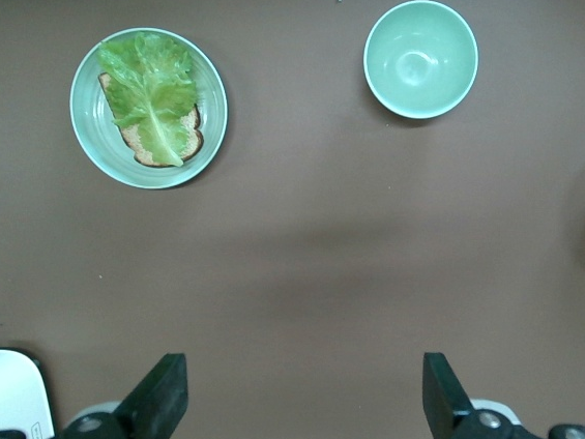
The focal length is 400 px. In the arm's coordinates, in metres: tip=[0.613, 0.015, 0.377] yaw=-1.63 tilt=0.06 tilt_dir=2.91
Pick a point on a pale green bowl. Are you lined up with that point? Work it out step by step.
Pale green bowl: at (421, 48)
Where the gripper would land: (327, 214)
Offset right in the picture ≈ 0.123 m
Offset up in the picture ≈ 0.210 m
Picture right, in the arm's axes = (cos(yaw), sin(yaw)) = (cos(-1.63), sin(-1.63)) = (-0.059, -0.998)
Picture up, in the arm's axes = (-sin(yaw), cos(yaw)) = (0.998, -0.059)
Move = offset right * picture right + offset up * picture up = 0.123 * (-0.059, -0.998) + 0.210 * (0.998, -0.059) = (0.202, -0.135) m
New position = tip + move = (0.613, 0.015) + (0.202, -0.135) = (0.815, -0.120) m
Length of the move = sqrt(0.202^2 + (-0.135)^2) = 0.243 m
Lined up (within 0.02 m)? 0.243 >= 0.02, so no
